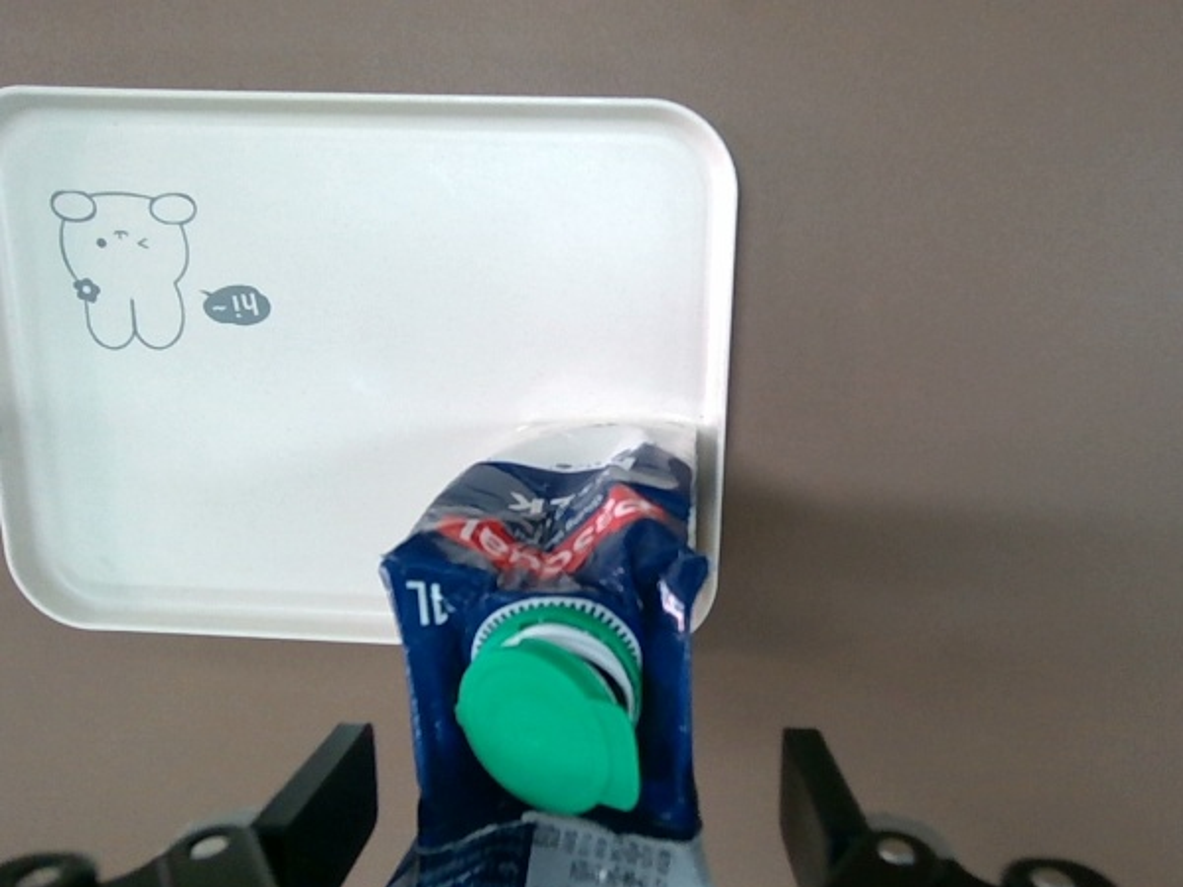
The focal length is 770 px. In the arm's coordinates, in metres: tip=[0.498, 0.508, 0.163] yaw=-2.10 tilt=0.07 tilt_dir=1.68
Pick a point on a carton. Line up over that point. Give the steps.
Carton: pixel (553, 710)
Spot straight below the gripper: (585, 753)
Offset right in the image ≈ -0.001 m
Offset up in the image ≈ 0.027 m
Image right, in the arm's axes = (cos(yaw), sin(yaw)) = (cos(-2.10), sin(-2.10)) = (-0.505, -0.863)
Image up, in the arm's axes = (-sin(yaw), cos(yaw)) = (0.863, -0.505)
Move = offset right * image right + offset up * image up = -0.001 * (-0.505, -0.863) + 0.027 * (0.863, -0.505) = (0.024, -0.013) m
Target = tip + move = (0.498, 0.508) + (0.024, -0.013) = (0.522, 0.495) m
Distance to move = sqrt(0.024^2 + (-0.013)^2) = 0.027 m
Lined up before moving (within 0.02 m)? 0.027 >= 0.02, so no
